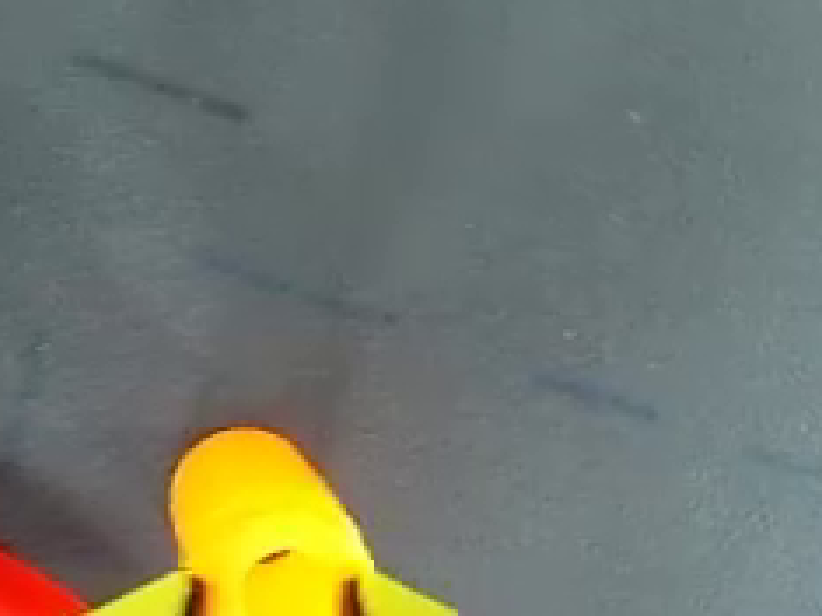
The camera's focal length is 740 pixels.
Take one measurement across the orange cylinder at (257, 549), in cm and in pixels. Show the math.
Physical span ≈ 2.6 cm
Endpoints: (200, 576), (346, 508)
Span in the image = √((346 − 200)² + (576 − 508)²) = 161 px
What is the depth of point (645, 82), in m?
0.161
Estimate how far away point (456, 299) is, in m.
0.158
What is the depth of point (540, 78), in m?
0.159
